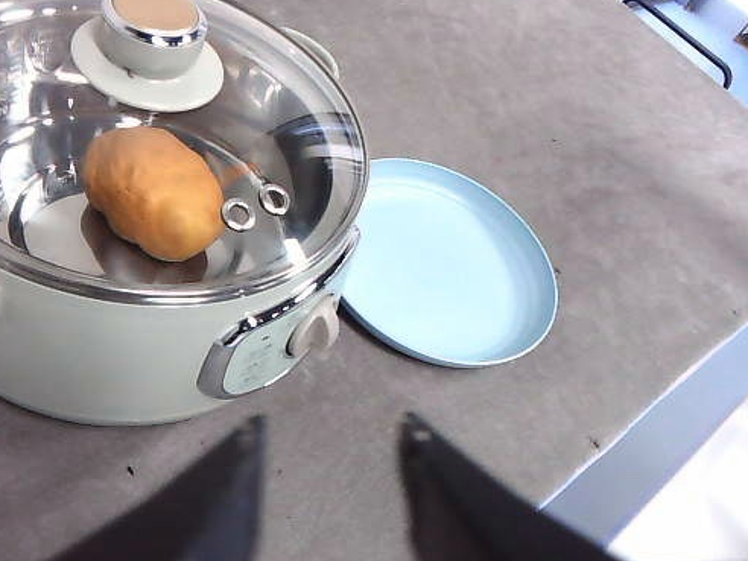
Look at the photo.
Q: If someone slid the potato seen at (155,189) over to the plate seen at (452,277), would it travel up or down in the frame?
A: Down
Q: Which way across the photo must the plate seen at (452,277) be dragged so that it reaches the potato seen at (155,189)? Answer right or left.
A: Left
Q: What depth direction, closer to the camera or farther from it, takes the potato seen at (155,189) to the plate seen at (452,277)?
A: Farther
